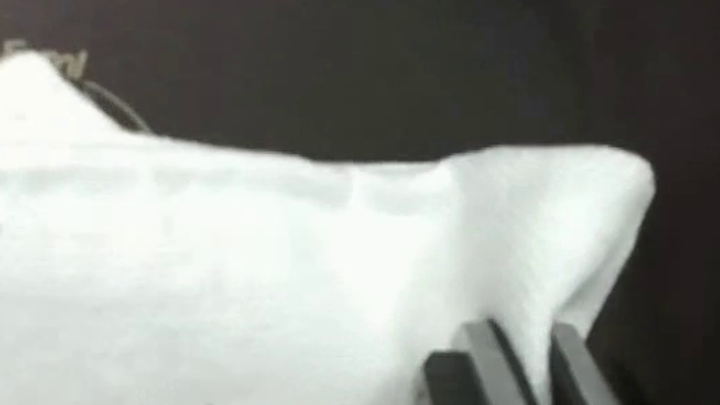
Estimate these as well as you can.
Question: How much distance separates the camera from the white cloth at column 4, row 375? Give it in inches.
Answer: 6.4 in

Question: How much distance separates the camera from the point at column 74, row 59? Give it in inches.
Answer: 7.1 in

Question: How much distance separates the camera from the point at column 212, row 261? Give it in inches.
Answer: 6.7 in

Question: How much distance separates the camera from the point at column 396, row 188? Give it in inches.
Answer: 6.9 in

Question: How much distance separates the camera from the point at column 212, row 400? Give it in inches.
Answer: 6.7 in

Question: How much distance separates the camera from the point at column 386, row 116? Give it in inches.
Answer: 7.7 in

